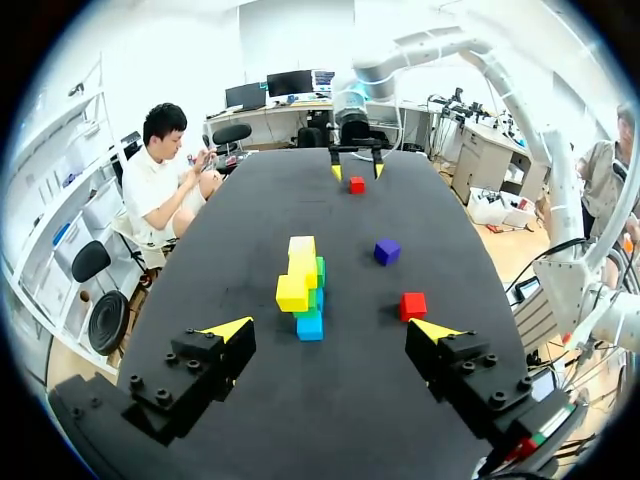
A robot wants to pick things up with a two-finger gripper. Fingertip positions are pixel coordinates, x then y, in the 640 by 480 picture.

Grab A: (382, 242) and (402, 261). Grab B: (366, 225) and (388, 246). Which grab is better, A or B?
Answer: A

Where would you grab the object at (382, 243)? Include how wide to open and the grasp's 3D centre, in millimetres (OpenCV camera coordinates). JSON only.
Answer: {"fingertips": [[372, 244], [397, 268]], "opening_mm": 66, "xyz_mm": [94, 19, 352]}

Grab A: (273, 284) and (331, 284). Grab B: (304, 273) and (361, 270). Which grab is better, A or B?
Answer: A

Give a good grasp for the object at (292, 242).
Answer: [[276, 286], [326, 282]]

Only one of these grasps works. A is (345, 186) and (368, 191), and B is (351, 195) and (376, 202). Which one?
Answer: A

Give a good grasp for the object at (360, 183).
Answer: [[346, 183], [368, 195]]

